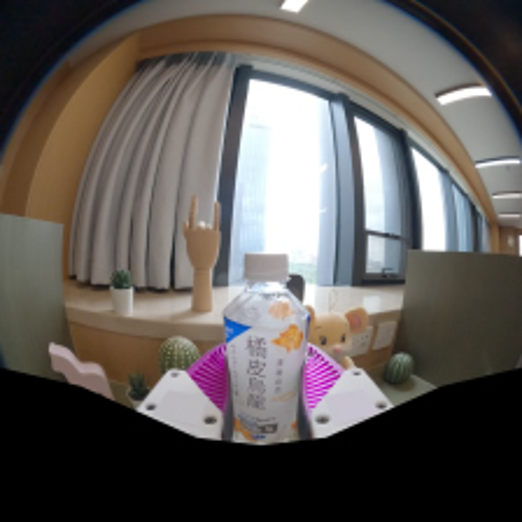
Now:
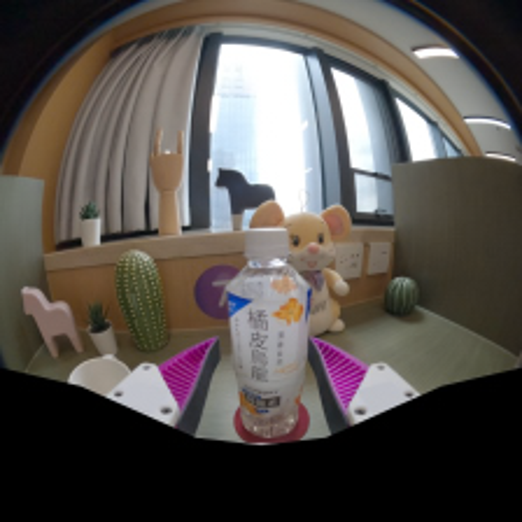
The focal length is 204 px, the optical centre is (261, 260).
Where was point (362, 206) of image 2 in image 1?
[371, 267]
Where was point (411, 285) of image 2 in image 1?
[409, 360]
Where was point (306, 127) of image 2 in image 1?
[326, 183]
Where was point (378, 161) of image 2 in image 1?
[390, 218]
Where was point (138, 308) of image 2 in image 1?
hidden
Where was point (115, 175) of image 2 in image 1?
[140, 227]
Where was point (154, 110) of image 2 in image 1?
[182, 157]
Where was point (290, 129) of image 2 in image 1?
[311, 185]
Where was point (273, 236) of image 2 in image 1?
moved
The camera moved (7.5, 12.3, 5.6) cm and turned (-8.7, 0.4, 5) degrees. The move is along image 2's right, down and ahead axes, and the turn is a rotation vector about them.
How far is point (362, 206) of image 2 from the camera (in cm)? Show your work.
Same point in image 1: (371, 267)
Lens distortion: too large to triangulate
Depth by eye ≈ 112.8 cm
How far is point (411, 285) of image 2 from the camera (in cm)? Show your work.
Same point in image 1: (409, 360)
Lens distortion: too large to triangulate
Depth by eye ≈ 38.5 cm
